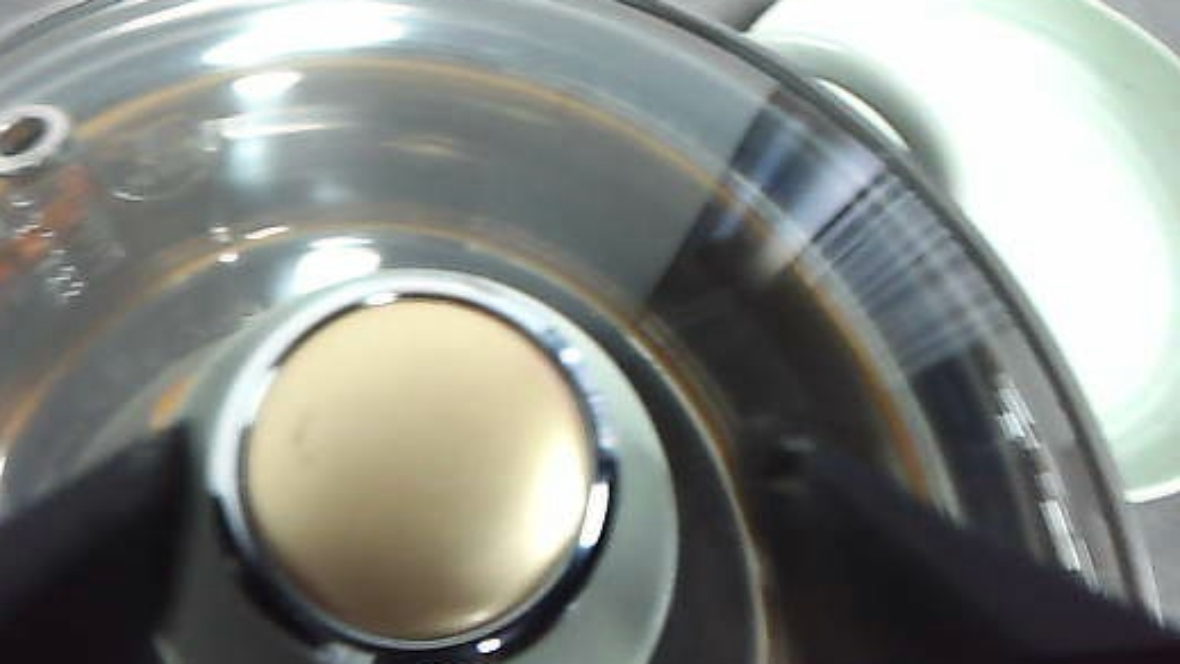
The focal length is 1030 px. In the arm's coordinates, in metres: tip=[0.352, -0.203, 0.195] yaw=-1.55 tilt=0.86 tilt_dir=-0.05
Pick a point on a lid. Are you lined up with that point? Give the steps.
Lid: at (460, 380)
Going straight down, the gripper lands at: (469, 448)
Gap right in the picture ≈ -0.002 m
Gap up in the picture ≈ 0.004 m
Picture right, in the arm's axes = (cos(yaw), sin(yaw)) = (cos(-1.55), sin(-1.55)) = (0.021, -1.000)
Picture up, in the arm's axes = (-sin(yaw), cos(yaw)) = (1.000, 0.021)
Move = gap right * picture right + gap up * picture up = -0.002 * (0.021, -1.000) + 0.004 * (1.000, 0.021) = (0.004, 0.002) m
Target = tip + move = (0.352, -0.203) + (0.004, 0.002) = (0.356, -0.201) m
Length of the move = sqrt(0.004^2 + 0.002^2) = 0.004 m
Lined up (within 0.02 m)? 0.004 < 0.02, so yes
